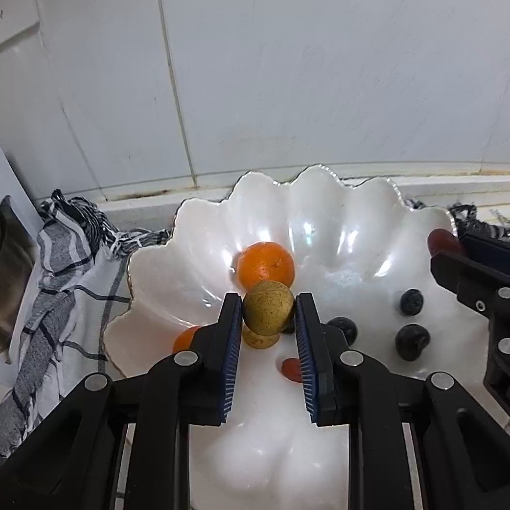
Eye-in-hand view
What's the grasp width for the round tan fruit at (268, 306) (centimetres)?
roughly 1.9 centimetres
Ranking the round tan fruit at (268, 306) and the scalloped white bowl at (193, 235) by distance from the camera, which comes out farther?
It's the scalloped white bowl.
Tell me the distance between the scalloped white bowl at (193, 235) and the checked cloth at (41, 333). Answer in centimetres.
I get 17.2 centimetres.
